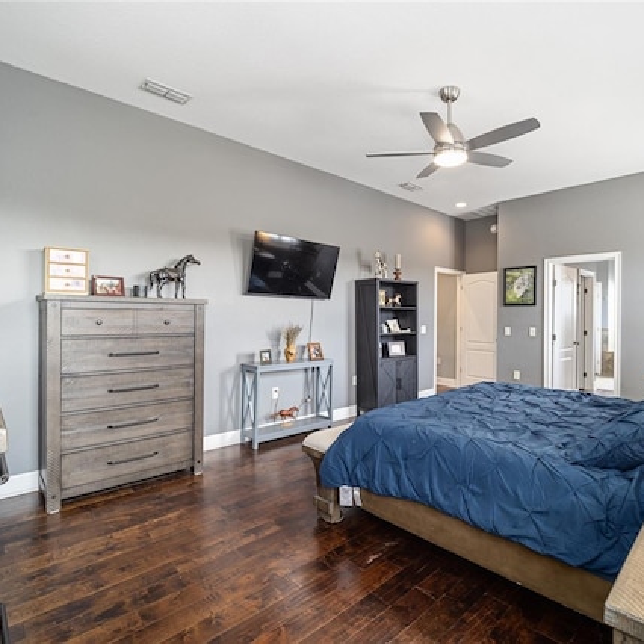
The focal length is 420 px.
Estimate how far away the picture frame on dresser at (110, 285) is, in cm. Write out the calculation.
Edges: (90, 285), (125, 286)
Actual size ≈ 26.3 cm
Apparent size = √((125 − 90)² + (286 − 285)²) = 35 px
Depth = focal length × actual size ÷ apparent size = 420 × 26.3 ÷ 35 = 315.6 cm
